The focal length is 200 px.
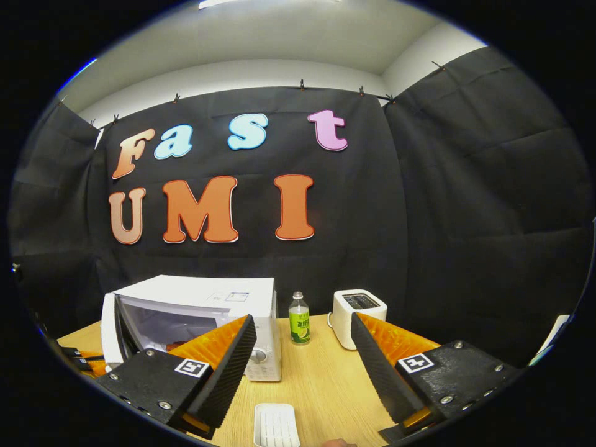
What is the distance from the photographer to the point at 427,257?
763 millimetres

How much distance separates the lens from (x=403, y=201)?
0.89 metres

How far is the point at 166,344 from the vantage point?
378 mm

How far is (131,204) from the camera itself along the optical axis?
0.69 metres

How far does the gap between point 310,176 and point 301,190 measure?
3.48 inches

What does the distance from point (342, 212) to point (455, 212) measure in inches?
20.01

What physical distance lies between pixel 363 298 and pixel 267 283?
11.74 inches

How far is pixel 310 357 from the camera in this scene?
0.44 m

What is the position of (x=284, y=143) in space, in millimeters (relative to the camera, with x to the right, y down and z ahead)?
(-61, -418, 840)

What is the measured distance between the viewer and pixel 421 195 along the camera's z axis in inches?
32.31

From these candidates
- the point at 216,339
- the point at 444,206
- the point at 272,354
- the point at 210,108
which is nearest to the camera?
the point at 216,339

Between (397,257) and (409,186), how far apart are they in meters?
0.42

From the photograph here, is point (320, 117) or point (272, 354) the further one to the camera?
point (320, 117)

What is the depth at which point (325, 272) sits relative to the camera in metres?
0.81

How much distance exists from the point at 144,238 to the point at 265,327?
0.76 m

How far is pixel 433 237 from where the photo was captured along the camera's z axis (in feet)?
2.45

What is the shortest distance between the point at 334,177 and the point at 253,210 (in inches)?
15.38

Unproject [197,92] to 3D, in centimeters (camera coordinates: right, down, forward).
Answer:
(-59.8, -89.0, 82.4)

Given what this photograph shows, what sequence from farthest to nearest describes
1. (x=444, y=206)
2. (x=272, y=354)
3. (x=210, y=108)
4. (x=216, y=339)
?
(x=210, y=108) > (x=444, y=206) > (x=272, y=354) > (x=216, y=339)

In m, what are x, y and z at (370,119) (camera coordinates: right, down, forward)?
(0.409, -0.674, 0.933)

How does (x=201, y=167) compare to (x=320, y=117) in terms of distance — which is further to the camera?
(x=320, y=117)

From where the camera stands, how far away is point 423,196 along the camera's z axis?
814 mm
